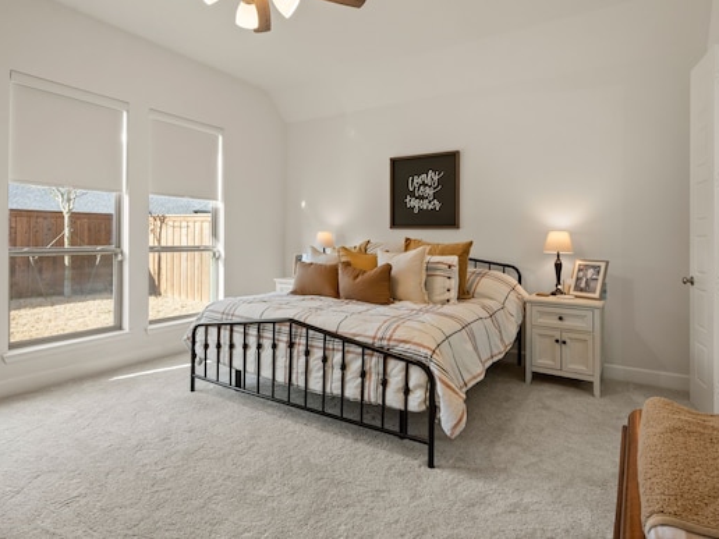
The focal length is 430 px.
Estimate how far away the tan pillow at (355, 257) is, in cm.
381.4
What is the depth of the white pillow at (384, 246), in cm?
425.8
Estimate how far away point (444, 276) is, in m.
3.41
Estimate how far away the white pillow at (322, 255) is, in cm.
393.6
